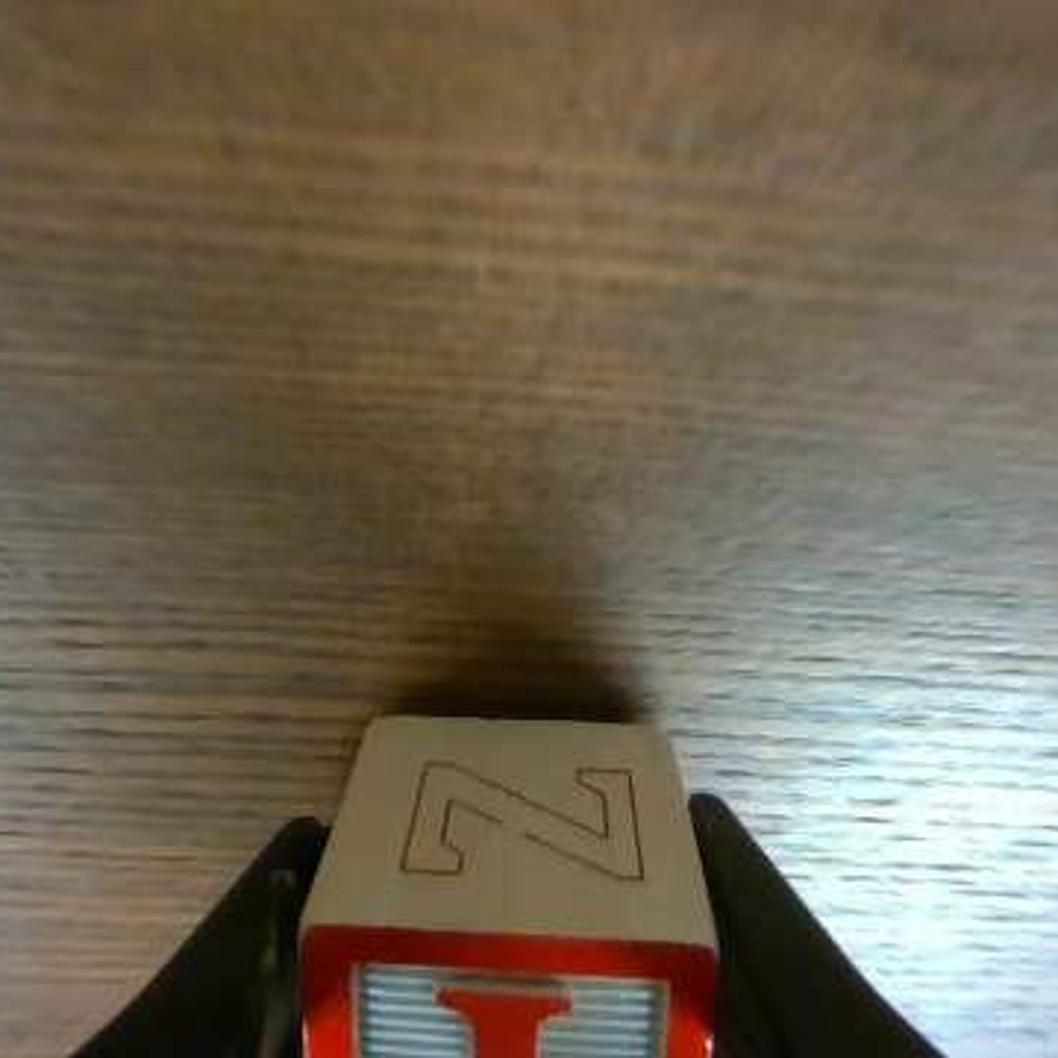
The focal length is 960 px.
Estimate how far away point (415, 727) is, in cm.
9.4
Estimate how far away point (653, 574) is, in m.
0.096
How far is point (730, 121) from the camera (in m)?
0.082
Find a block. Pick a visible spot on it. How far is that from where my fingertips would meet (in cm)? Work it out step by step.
Where the fingertips would meet: at (470, 868), depth ≈ 9.5 cm
Block: at (509, 915), depth ≈ 7.0 cm
Ahead = object depth − fingertip depth = 7.0 − 9.5 = -2.5 cm
Right of the fingertips ≈ 0.3 cm
Down from the fingertips ≈ -0.5 cm
Distance = √(ahead² + right² + down²) = √((-2.5)² + 0.3² + (-0.5)²) = 2.6 cm
